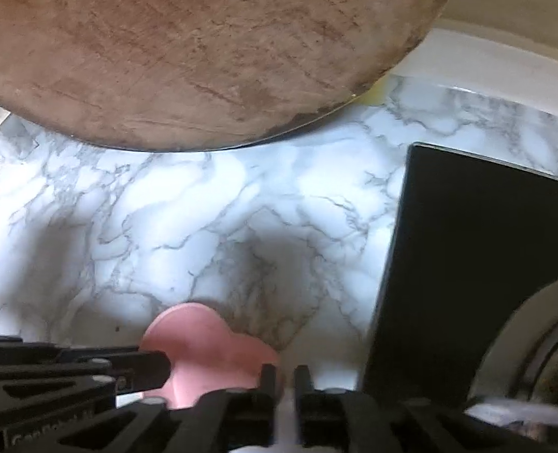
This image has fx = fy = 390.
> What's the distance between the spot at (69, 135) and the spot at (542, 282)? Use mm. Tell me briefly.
358 mm or so.
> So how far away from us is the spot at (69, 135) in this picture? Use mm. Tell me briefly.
286 mm, roughly.
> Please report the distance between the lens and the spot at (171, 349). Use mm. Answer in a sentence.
I'd say 167 mm.
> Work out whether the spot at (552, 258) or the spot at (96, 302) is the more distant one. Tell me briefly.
The spot at (96, 302), by depth.
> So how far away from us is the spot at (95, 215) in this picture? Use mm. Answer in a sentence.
The camera is 268 mm from the spot at (95, 215).
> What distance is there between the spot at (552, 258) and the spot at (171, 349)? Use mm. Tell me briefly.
Around 217 mm, point to point.
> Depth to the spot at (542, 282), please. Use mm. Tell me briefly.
Maybe 180 mm.
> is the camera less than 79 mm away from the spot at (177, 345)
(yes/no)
no
